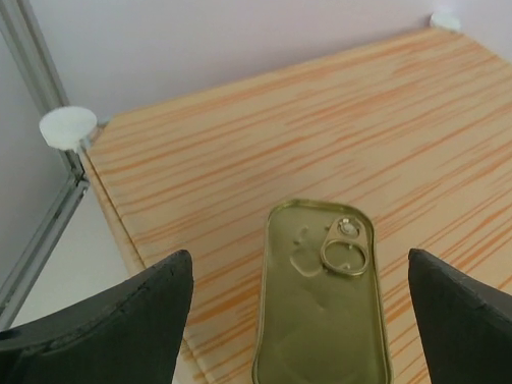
**Question:** Judging by the photo, is the white knob more to the left or more to the right than the flat gold-topped tin seen at (323, 318)?
**Answer:** left

**Question:** From this view, does the white knob appear wider than 3 inches?
**Answer:** No.

**Question:** Up or down: where is the white knob in the image relative to the flat gold-topped tin seen at (323, 318)?
**Answer:** up

**Question:** depth relative to the camera, the flat gold-topped tin seen at (323, 318) vs the white knob: farther or closer?
**Answer:** closer

